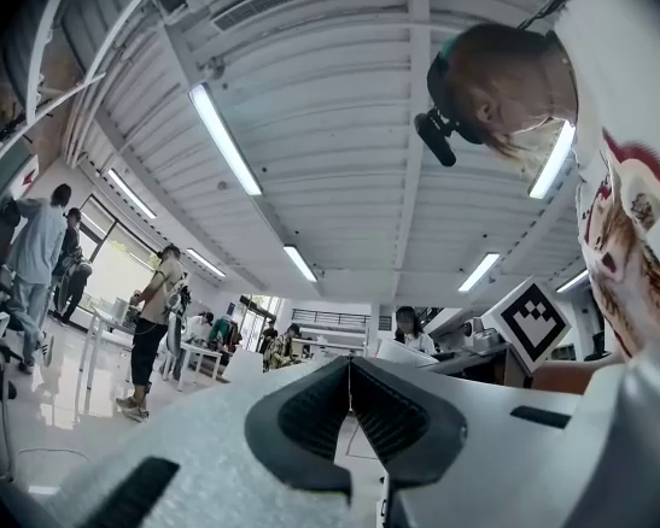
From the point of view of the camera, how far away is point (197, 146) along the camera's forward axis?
6.091ft

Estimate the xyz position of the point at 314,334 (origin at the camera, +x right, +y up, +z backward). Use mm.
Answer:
(-409, -1764, -4371)

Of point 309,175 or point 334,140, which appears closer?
point 334,140

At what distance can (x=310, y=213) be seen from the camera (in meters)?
2.671

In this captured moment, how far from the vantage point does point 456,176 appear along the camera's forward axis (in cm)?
166.7

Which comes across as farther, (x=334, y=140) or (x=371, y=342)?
(x=371, y=342)

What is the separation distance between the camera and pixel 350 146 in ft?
5.564

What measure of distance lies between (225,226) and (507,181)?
448.2 centimetres

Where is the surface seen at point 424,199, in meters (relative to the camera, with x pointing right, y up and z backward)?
(1.176, 0.829, -2.052)

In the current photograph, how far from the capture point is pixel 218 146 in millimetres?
1452

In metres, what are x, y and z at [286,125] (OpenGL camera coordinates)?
(-0.467, 1.409, -1.599)

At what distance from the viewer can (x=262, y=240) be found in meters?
3.493

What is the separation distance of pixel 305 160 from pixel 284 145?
29.7 centimetres

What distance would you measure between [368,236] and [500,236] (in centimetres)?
219.0

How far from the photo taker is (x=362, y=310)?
483.2cm

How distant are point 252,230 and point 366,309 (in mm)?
3427

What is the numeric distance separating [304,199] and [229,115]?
1372mm

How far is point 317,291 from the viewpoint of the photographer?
4900mm

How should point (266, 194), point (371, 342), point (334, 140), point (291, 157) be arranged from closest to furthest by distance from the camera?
1. point (334, 140)
2. point (291, 157)
3. point (266, 194)
4. point (371, 342)

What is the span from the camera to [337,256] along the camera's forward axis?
3.539 meters

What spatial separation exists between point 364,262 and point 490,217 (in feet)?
7.580

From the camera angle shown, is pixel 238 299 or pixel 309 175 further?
pixel 238 299

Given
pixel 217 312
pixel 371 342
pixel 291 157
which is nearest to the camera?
pixel 291 157
